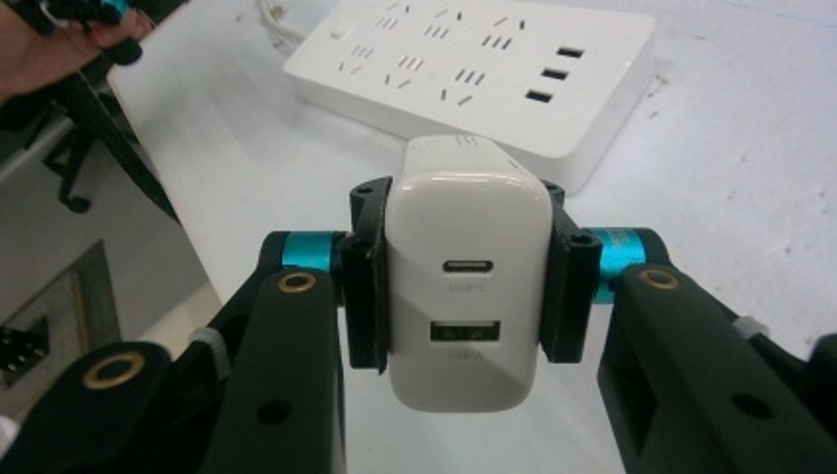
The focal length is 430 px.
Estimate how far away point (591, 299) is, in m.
0.09
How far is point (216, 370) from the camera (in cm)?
7.1
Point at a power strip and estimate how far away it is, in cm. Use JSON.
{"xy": [524, 74], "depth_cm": 20.4}
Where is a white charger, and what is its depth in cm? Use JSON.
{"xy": [468, 204], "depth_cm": 8.5}
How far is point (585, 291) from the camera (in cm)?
8.5
